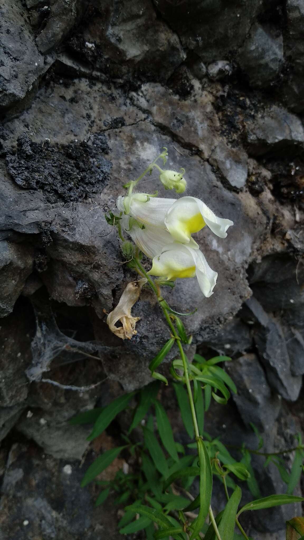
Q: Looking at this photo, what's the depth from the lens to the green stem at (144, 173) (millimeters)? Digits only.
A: 130
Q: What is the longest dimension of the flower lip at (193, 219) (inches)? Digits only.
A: 0.8
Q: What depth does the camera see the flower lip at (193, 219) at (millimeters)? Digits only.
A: 124
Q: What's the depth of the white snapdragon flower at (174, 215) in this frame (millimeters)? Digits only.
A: 124
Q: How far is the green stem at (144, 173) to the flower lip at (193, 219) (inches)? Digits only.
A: 0.9
